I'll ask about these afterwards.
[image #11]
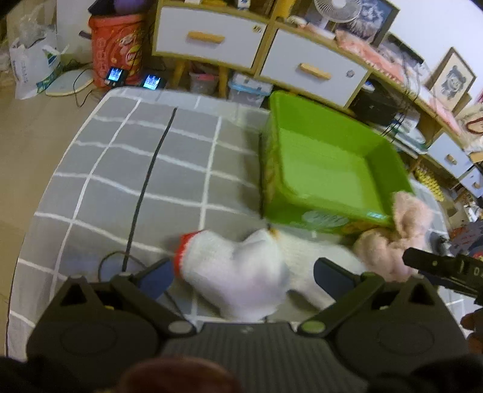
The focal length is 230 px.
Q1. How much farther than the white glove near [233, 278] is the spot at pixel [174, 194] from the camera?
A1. 8.9 cm, approximately.

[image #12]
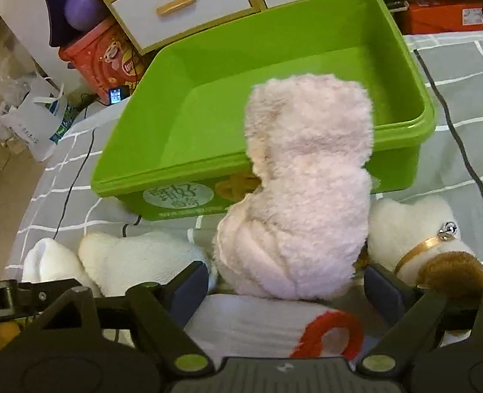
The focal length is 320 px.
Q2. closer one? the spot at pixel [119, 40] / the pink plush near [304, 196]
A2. I'd say the pink plush near [304, 196].

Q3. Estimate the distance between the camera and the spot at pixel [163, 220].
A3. The depth is 27.0 cm.

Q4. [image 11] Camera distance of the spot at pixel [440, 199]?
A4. Close to 109.3 cm.

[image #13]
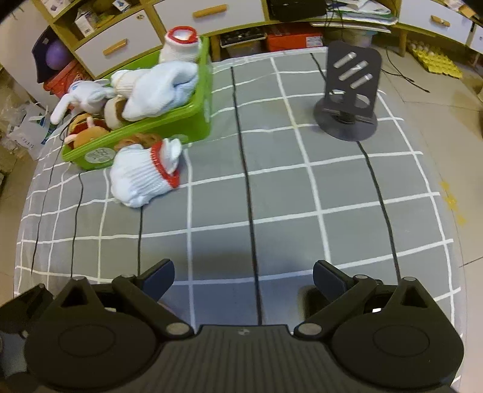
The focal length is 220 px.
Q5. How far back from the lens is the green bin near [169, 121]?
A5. About 23.5 cm.

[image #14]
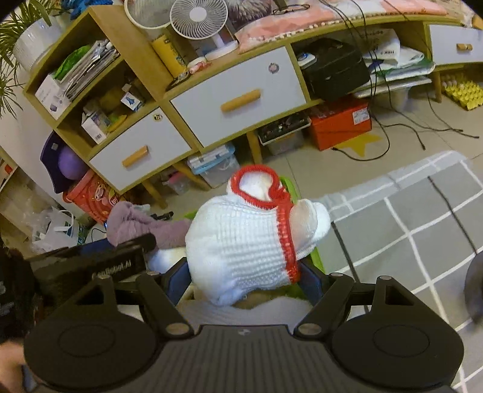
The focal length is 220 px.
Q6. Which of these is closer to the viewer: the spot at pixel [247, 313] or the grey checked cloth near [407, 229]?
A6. The spot at pixel [247, 313] is closest.

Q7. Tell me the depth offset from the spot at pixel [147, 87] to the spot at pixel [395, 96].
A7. Approximately 11.3 cm.

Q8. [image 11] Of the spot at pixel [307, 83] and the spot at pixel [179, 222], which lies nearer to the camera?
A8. Looks like the spot at pixel [179, 222].

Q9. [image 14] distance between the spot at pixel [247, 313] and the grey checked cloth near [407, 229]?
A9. Roughly 19.0 cm in a straight line.

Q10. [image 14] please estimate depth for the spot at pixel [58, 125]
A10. The camera is 55.4 cm from the spot at pixel [58, 125].

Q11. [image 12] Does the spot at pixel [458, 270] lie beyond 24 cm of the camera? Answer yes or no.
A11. no

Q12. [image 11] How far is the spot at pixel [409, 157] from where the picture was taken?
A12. I'd estimate 109.4 cm.

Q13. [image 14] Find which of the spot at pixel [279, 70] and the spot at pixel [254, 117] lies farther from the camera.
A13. Probably the spot at pixel [254, 117].

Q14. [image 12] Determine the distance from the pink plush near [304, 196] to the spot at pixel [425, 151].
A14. Best guess: 12.8 cm.

